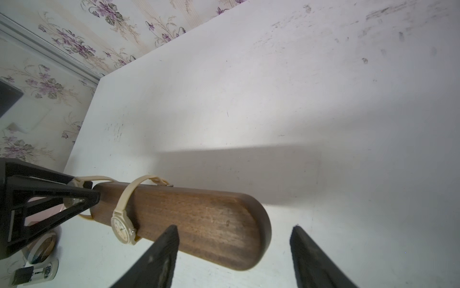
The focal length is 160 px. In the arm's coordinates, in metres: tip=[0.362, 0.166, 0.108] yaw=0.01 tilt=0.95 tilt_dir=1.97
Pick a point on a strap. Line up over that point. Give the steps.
Strap: pixel (118, 208)
Where the gripper would land: (244, 232)
Offset right in the image ≈ -0.143 m
Offset up in the image ≈ 0.014 m
Image right, in the arm's axes = (cos(yaw), sin(yaw)) = (cos(0.01), sin(0.01)) = (1.000, 0.010)
Image up, in the arm's axes = (-sin(yaw), cos(yaw)) = (-0.010, 1.000)
Move = offset right · image right + offset up · image up = -0.143 · (1.000, 0.010) + 0.014 · (-0.010, 1.000) = (-0.143, 0.013) m
Target = tip + move = (0.362, 0.166) + (-0.143, 0.013) = (0.219, 0.179) m
Distance to move = √((-0.143)² + 0.013²) = 0.144 m
Lined up to begin with (within 0.02 m)? 0.144 ≥ 0.02, so no
